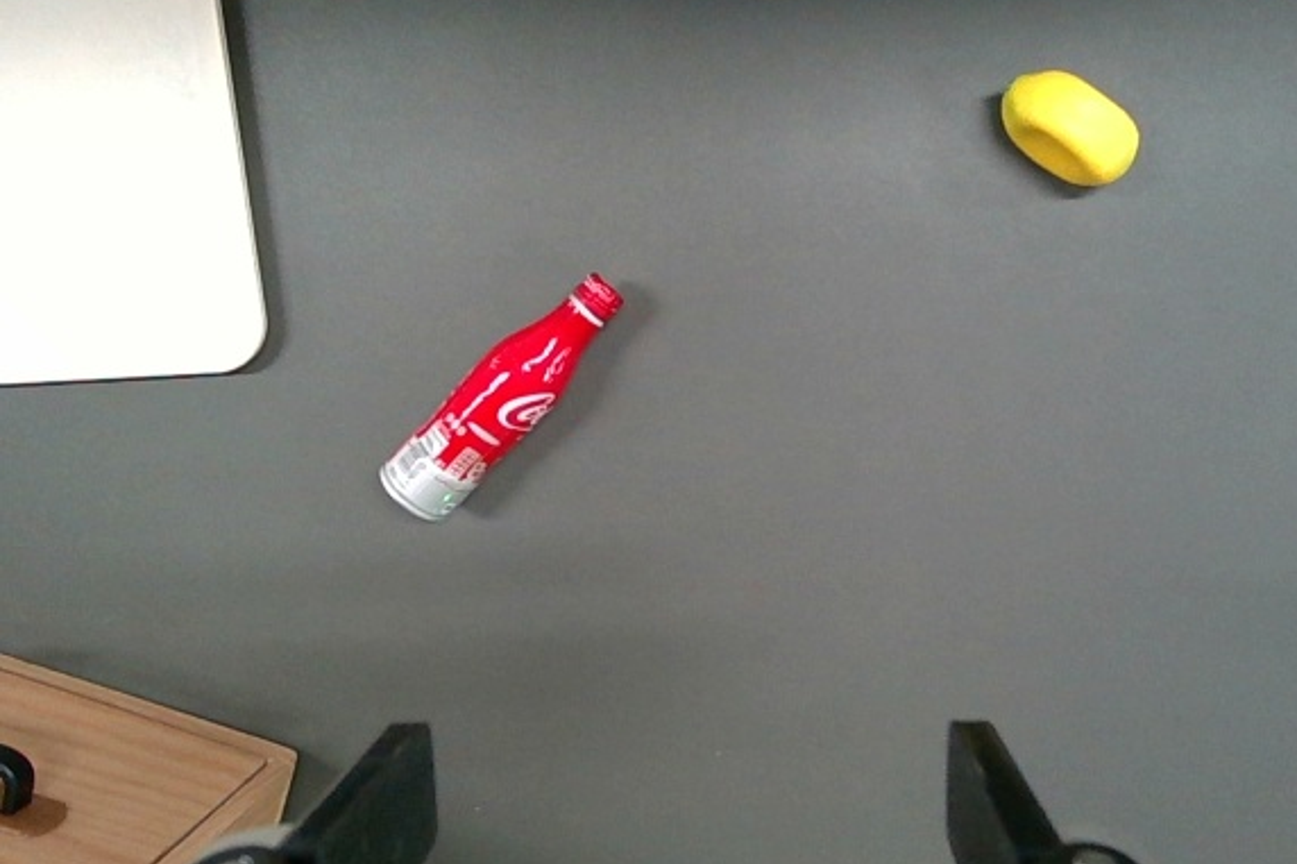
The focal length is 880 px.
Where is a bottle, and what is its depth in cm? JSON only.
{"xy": [515, 382], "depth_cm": 52.4}
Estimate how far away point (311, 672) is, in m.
0.608
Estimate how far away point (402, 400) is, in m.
0.583
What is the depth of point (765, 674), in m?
0.605
